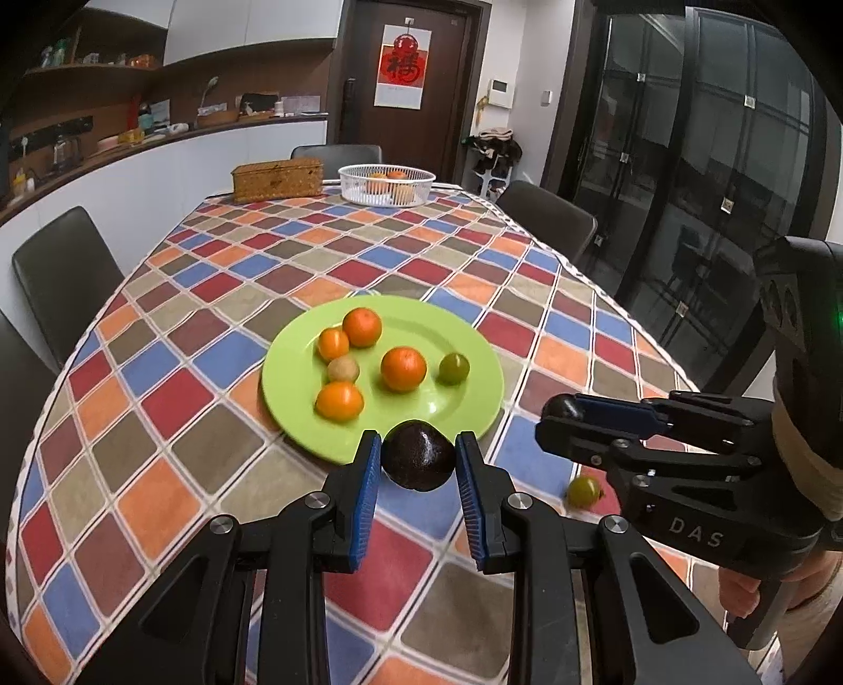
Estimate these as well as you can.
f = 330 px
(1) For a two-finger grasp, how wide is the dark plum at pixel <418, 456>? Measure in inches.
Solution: I'd put it at 1.2 inches.
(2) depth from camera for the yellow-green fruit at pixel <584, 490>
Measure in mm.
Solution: About 213 millimetres.
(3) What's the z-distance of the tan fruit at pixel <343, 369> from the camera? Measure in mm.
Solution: I'd estimate 272 millimetres.
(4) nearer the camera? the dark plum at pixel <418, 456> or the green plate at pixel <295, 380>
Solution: The dark plum is closer.
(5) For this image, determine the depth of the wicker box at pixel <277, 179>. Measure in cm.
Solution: That's 71.4 centimetres.
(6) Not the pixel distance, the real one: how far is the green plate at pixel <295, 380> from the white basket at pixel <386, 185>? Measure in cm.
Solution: The distance is about 63.0 centimetres.
